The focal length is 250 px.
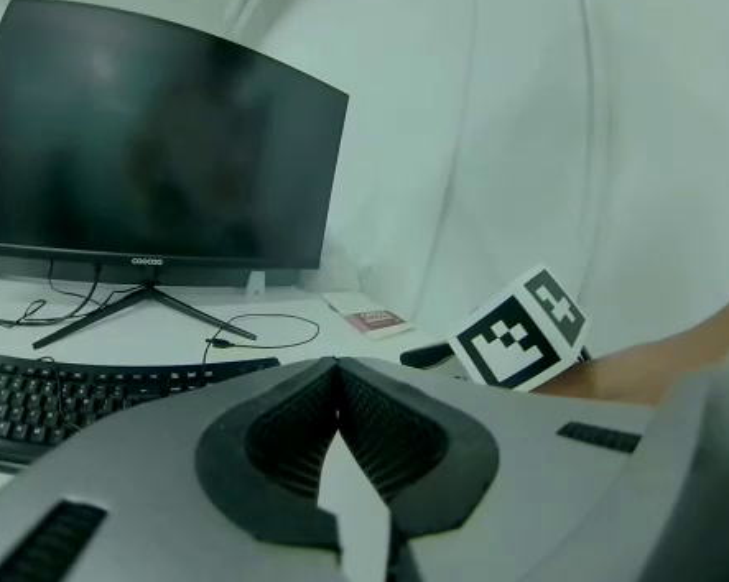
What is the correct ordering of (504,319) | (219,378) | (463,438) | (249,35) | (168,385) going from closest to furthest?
(463,438)
(504,319)
(168,385)
(219,378)
(249,35)

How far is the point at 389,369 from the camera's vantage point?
0.105m

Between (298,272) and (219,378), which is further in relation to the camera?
(298,272)

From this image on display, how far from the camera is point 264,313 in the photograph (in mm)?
476

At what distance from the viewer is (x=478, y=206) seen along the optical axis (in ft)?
1.611

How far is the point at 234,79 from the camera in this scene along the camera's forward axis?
0.809ft

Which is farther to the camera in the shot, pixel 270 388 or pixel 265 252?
pixel 265 252

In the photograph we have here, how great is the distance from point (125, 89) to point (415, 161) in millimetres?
622

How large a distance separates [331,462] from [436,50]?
90.7 centimetres

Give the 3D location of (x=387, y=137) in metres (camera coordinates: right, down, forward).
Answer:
(0.079, -0.452, 0.648)

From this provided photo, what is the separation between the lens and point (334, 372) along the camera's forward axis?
0.106 meters

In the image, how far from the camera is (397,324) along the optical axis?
23.12 inches

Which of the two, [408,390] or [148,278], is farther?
[148,278]

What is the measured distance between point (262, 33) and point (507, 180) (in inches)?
125.68

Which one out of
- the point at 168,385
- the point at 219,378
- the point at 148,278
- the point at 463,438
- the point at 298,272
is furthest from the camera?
the point at 298,272

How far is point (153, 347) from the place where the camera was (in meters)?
0.282

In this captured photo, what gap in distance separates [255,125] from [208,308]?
0.340 m

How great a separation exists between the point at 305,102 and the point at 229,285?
408 millimetres

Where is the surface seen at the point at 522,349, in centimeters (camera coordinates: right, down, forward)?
(9.7, 3.9, 14.5)

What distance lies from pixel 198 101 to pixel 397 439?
416 mm

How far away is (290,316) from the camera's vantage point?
49.5 centimetres

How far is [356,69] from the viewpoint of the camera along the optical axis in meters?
0.724

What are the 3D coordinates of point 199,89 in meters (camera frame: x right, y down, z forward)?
(-0.225, -0.271, 0.224)
